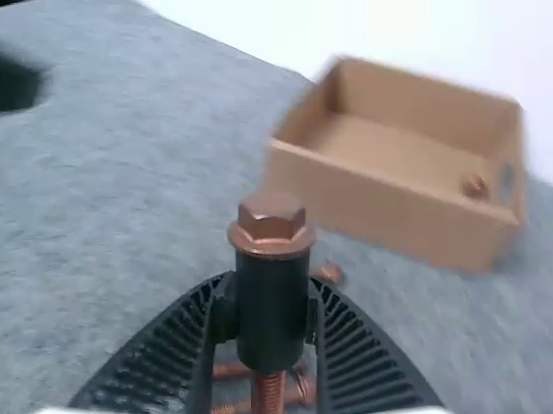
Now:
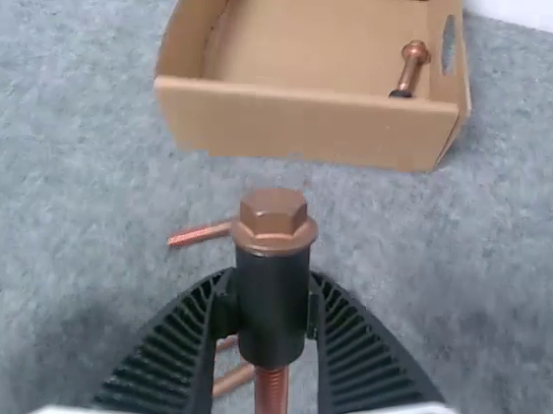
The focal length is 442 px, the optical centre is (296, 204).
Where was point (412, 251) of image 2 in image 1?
[454, 337]
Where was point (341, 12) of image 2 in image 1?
[414, 145]
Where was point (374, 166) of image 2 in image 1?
[427, 259]
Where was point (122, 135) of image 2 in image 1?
[217, 183]
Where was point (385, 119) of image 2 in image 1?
[449, 210]
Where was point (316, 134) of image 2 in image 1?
[385, 213]
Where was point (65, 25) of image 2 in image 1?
[194, 100]
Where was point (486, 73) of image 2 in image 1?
[535, 219]
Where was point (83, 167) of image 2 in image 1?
[178, 197]
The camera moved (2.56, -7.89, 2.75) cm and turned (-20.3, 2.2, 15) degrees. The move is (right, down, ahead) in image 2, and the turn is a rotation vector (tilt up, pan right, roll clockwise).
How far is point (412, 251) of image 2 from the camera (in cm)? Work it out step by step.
Same point in image 1: (454, 337)
Lens distortion: small
Without the rotation = (454, 337) rotated by (20.3, -2.2, -15) degrees = (439, 136)
Disparity in y = 136 − 251 = -115 px
Pixels from centre = 136 − 204 = -68 px
Depth = (focal length × move down − pixels from centre × move ahead) / disparity = (442 × (-7.89) − (-68) × 2.75) / (-115) = (-3487.38 − (-187)) / (-115) = -3300.38 / (-115) = 28.7 cm
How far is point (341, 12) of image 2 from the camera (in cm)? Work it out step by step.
Same point in image 1: (414, 145)
Lens distortion: small
Without the rotation = (414, 145) rotated by (20.3, -2.2, -15) degrees = (367, -59)
Disparity in y = -59 − 12 = -71 px
Pixels from centre = -59 − 204 = -263 px
Depth = (focal length × move down − pixels from centre × move ahead) / disparity = (442 × (-7.89) − (-263) × 2.75) / (-71) = (-3487.38 − (-723.25)) / (-71) = -2764.13 / (-71) = 38.9 cm
